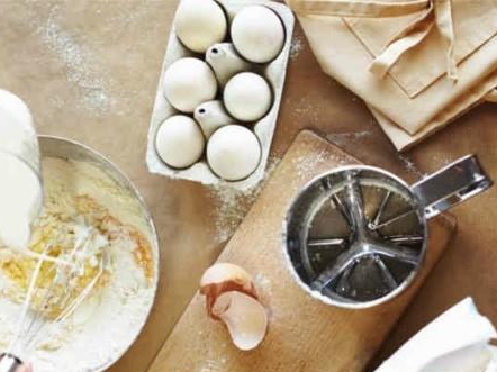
If I'm looking through this camera, how far away is the white egg seen at <258, 34> (mm)? about 1008 mm
For this image, is pixel <333, 191> less than 700 mm away from the camera? Return a boolean. false
What depth does the camera see pixel <286, 142> at (mm)? about 1074 mm
How far back from the lens is the cracked egg shell seen at <242, 318> (mm)? about 1037 mm
What's the range from the camera to pixel <204, 152> (mm)? about 1044 mm
In this picture, how far from the camera is pixel <376, 230> (mm)? about 1053 mm
